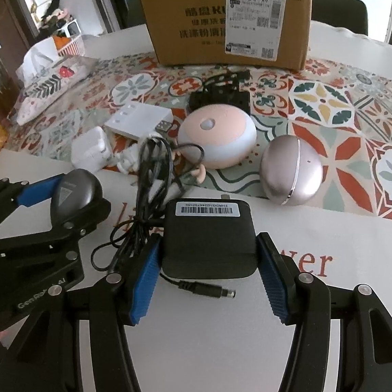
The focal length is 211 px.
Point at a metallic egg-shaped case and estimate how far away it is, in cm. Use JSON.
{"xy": [291, 173], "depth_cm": 14.4}
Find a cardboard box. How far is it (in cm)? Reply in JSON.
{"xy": [191, 20], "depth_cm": 22.8}
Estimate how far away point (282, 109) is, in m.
0.219
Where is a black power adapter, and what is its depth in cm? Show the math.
Pixel: (209, 239)
Edge pixels: (163, 239), (255, 239)
Size in pixels = 255 - 163 = 92 px
Actual size ~ 4.8 cm
Distance from the camera = focal length * actual size / size in pixels = 211 * 4.8 / 92 = 11.0 cm
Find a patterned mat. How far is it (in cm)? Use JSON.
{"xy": [376, 139], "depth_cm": 18.1}
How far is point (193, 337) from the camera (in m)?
0.119
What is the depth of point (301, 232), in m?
0.148
